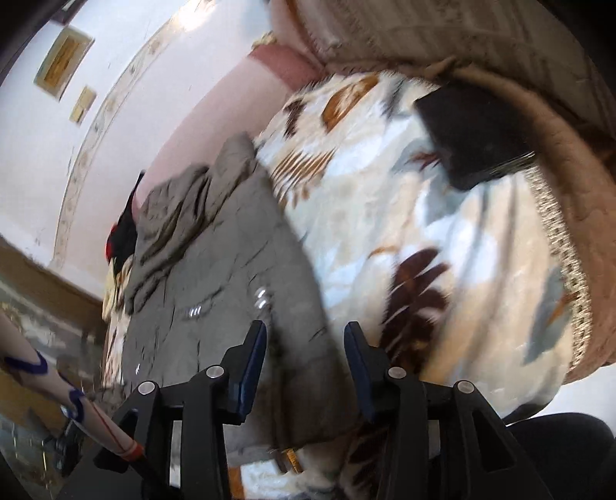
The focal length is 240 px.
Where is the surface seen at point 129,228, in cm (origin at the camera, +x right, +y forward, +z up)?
(-76.9, 82.3, 16.2)

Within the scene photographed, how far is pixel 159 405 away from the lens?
0.06 m

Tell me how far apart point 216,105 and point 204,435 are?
75.3 cm

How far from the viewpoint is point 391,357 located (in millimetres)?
118

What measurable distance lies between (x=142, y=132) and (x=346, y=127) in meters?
0.94

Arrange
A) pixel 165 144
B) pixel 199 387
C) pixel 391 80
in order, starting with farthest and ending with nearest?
pixel 165 144 → pixel 391 80 → pixel 199 387

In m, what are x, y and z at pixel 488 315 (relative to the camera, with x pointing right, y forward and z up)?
(0.096, 0.094, -0.026)

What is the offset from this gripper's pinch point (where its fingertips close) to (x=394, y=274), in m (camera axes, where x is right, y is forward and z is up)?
(0.052, 0.005, 0.031)

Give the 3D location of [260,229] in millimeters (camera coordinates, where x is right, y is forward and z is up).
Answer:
(-43, 225, 35)

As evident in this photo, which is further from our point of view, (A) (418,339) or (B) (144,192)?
(B) (144,192)

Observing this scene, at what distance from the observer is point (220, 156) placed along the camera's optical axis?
1.389ft

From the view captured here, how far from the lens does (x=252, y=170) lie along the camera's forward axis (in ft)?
1.18

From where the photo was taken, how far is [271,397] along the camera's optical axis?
0.12m

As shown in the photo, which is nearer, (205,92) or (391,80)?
(391,80)

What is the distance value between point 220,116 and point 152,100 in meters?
0.45

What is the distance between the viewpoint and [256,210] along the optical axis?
0.24 m

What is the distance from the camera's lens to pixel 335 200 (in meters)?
0.21

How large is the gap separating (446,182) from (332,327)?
0.14 meters

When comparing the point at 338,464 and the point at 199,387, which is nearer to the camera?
the point at 199,387

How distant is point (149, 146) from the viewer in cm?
76.5

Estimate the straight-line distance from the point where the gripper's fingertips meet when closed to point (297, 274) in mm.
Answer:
52

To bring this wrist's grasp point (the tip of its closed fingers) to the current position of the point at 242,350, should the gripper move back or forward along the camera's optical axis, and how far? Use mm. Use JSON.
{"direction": "back", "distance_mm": 41}

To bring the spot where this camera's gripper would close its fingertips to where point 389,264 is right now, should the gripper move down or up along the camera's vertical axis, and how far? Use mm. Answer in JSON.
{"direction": "up", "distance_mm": 37}

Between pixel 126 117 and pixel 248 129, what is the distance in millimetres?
635

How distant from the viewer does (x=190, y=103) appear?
702 mm

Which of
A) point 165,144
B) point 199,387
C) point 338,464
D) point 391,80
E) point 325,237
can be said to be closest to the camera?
point 199,387

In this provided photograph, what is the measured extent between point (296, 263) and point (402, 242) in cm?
7.9
